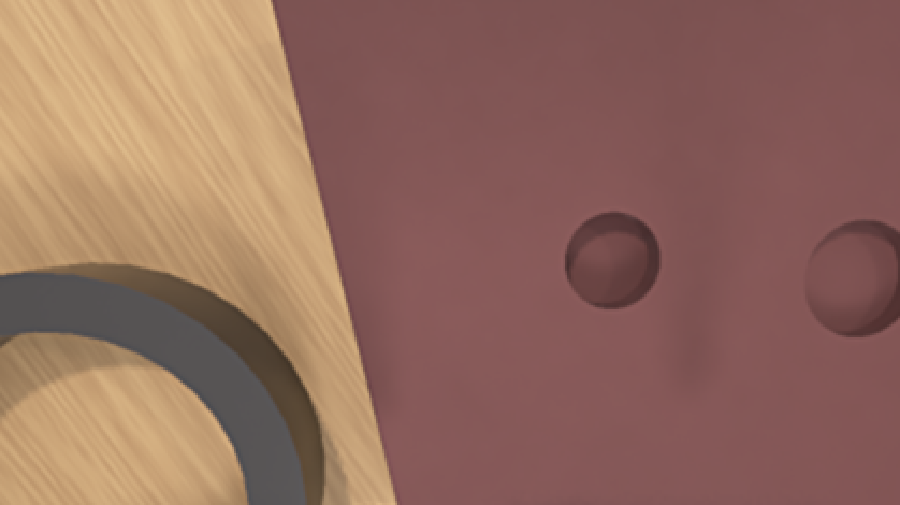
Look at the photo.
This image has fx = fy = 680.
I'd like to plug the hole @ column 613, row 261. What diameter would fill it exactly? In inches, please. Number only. 0.8
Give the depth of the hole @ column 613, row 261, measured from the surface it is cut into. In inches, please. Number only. 0.3
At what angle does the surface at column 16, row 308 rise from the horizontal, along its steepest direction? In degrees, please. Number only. 0
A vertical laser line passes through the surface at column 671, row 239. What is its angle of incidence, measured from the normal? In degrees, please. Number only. 1
